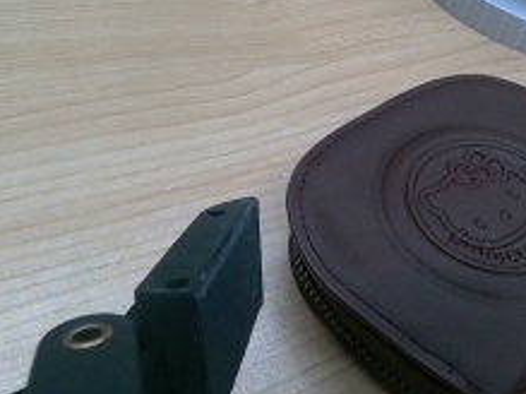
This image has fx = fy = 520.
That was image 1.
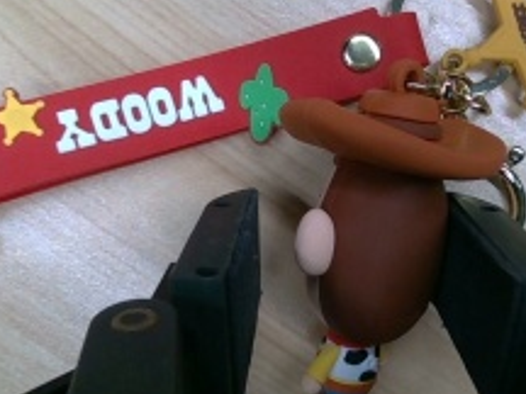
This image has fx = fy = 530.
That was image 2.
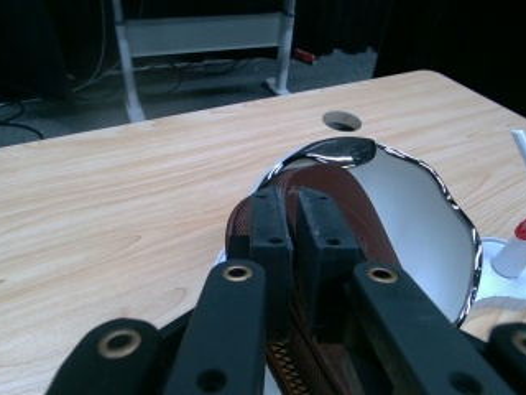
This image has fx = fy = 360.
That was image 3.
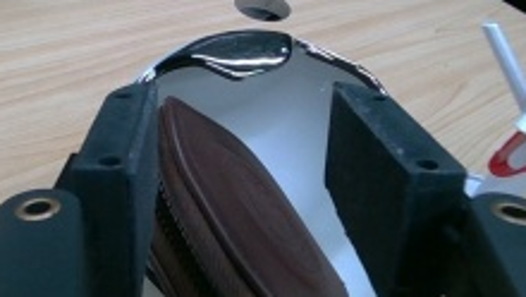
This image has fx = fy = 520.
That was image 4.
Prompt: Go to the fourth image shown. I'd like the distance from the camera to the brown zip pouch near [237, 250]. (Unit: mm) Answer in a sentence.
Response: It's about 135 mm away.

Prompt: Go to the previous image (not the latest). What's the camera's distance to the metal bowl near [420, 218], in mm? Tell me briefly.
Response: 226 mm from the camera.

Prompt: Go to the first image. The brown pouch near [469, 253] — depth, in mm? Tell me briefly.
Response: Around 128 mm.

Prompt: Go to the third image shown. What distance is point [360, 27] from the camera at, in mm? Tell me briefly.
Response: Roughly 2344 mm from the viewpoint.

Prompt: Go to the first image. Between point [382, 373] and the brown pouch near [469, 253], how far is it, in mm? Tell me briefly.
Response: Estimated: 37 mm.

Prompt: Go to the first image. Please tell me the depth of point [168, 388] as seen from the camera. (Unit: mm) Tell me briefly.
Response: Approximately 75 mm.

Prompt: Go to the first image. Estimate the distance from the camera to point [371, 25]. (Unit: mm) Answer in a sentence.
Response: The camera is 240 mm from point [371, 25].

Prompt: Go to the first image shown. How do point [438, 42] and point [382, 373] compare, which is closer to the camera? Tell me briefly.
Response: Point [382, 373], it seems.

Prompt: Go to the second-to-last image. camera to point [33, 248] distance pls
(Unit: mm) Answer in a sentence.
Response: I'd estimate 272 mm.

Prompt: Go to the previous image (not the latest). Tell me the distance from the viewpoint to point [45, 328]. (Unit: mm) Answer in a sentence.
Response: Point [45, 328] sits about 228 mm away.

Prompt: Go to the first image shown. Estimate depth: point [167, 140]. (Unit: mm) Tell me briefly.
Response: 185 mm or so.

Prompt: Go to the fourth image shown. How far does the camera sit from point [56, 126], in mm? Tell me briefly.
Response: About 304 mm.

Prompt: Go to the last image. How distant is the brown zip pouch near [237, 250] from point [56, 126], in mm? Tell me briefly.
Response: Around 210 mm, point to point.

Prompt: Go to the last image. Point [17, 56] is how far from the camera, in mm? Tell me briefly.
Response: Approximately 341 mm.

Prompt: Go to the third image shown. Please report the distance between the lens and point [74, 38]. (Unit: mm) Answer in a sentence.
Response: It's about 1580 mm away.

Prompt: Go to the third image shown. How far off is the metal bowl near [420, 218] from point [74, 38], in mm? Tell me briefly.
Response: Around 1808 mm.

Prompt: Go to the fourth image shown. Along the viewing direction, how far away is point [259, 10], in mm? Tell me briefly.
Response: Estimated at 447 mm.

